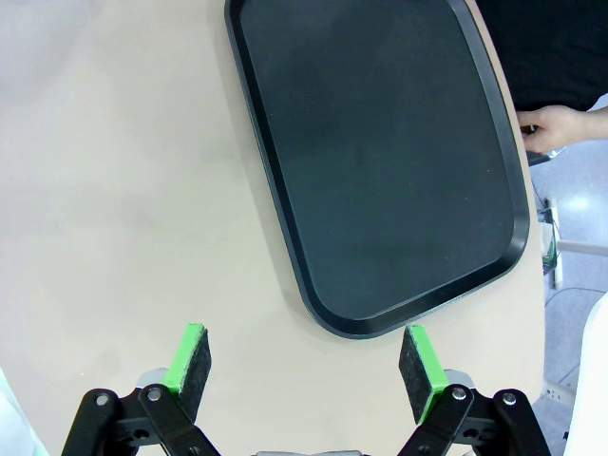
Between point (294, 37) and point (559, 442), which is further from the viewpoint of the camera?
point (559, 442)

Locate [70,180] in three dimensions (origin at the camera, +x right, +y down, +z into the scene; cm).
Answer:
(-18.9, -4.4, 22.8)

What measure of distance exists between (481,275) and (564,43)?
35.1 centimetres

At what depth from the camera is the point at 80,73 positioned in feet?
0.727

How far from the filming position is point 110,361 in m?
0.243

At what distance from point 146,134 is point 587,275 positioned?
7.671 ft

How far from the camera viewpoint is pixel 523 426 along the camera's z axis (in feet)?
0.230

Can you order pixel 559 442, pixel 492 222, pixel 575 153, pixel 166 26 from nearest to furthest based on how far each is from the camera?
pixel 166 26 → pixel 492 222 → pixel 575 153 → pixel 559 442

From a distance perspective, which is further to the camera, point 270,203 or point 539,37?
point 539,37

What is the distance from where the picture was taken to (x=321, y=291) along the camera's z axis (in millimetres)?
280

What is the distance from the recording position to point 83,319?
23.6 centimetres

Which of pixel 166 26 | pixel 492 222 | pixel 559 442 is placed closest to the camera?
pixel 166 26

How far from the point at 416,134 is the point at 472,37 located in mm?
151

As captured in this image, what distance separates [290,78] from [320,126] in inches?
1.91

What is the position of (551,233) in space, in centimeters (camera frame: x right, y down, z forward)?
(116.4, -1.2, 132.3)

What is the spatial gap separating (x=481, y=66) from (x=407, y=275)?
0.793 ft

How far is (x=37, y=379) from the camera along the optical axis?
22.5 centimetres

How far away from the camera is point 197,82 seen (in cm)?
24.8

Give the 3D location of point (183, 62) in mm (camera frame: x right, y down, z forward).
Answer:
(-100, -142, 243)

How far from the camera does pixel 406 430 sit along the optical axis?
31.6 centimetres

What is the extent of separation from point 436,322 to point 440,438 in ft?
0.858

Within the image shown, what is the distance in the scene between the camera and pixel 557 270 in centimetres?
144.5

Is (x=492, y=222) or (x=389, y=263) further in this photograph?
(x=492, y=222)
